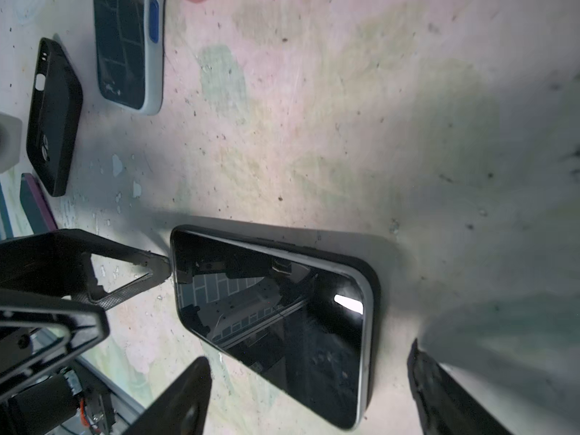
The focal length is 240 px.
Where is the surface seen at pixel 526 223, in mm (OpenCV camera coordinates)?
(79, 2, 75)

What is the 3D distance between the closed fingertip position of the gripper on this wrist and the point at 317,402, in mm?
45

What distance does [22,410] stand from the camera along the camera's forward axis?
0.320m

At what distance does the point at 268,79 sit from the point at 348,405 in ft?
0.504

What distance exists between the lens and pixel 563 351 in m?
0.073

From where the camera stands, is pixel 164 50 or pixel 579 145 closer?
pixel 579 145

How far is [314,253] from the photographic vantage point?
11.8 centimetres

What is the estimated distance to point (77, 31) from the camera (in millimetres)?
237

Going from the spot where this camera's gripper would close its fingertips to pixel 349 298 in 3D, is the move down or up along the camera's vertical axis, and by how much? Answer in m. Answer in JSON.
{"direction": "up", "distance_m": 0.021}

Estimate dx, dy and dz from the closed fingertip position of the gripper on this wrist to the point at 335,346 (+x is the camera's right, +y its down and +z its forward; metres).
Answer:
(0.015, 0.002, 0.018)

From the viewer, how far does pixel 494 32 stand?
0.246ft

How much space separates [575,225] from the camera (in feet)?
0.225

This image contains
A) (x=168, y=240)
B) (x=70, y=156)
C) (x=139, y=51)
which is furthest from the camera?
(x=70, y=156)

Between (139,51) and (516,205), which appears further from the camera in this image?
(139,51)

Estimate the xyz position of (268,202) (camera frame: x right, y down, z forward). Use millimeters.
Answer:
(-11, -7, 138)

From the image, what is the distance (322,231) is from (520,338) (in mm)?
84

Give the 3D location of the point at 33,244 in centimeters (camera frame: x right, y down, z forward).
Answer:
(-15.6, 1.6, 16.1)

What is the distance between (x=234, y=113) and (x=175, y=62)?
0.198 ft

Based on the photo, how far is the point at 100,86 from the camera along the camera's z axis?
20.6 centimetres

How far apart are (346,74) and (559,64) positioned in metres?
0.067

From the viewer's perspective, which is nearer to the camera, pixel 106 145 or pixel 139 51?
pixel 139 51

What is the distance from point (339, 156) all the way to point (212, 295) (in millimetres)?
116

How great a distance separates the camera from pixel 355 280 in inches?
3.96

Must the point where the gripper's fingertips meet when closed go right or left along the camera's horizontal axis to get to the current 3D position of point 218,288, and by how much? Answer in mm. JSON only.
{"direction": "left", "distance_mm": 51}

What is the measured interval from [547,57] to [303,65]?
0.086 metres

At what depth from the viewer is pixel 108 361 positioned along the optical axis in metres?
0.325

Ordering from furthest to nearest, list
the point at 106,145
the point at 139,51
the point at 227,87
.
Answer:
the point at 106,145 → the point at 139,51 → the point at 227,87
